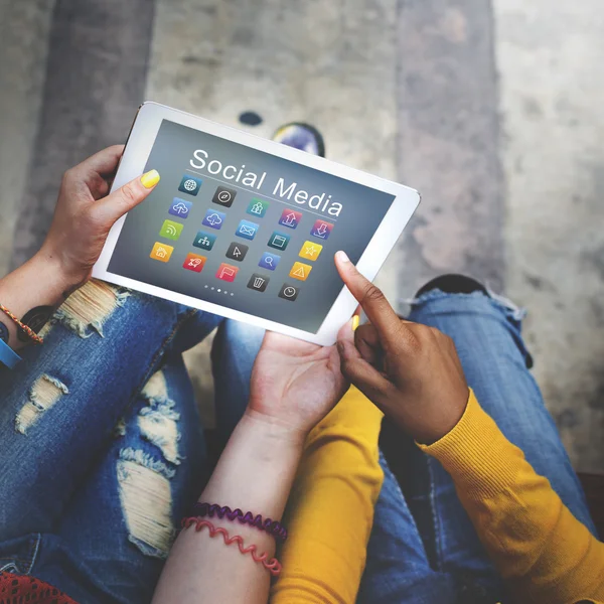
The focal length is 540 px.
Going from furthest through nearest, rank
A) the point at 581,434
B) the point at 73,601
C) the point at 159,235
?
the point at 581,434
the point at 159,235
the point at 73,601

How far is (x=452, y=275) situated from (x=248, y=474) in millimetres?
561

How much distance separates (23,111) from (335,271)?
917 millimetres

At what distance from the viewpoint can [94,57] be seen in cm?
125

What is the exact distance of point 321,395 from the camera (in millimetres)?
685

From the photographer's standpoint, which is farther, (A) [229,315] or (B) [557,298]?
(B) [557,298]

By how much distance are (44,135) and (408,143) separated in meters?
0.82

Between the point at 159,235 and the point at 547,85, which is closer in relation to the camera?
the point at 159,235

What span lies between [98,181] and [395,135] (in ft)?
2.64

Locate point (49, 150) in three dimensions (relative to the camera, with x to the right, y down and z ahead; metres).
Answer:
(-0.55, -0.33, 1.18)

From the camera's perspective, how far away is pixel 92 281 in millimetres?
697

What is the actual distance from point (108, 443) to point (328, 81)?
3.19 ft

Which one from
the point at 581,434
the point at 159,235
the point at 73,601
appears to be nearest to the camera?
the point at 73,601

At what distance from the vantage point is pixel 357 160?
4.09ft

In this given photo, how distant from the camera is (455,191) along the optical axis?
4.14ft

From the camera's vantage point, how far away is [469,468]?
1.97 ft

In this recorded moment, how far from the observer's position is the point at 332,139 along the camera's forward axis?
1253mm

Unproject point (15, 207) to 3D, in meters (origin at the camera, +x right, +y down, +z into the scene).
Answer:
(-0.61, -0.20, 1.16)

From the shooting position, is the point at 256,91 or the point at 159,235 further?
the point at 256,91

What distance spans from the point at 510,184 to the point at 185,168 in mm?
923

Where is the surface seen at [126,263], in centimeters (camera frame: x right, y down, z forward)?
(-22, -5, 68)

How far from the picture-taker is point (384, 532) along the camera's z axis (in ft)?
2.39

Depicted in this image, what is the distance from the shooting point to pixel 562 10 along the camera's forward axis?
138 cm
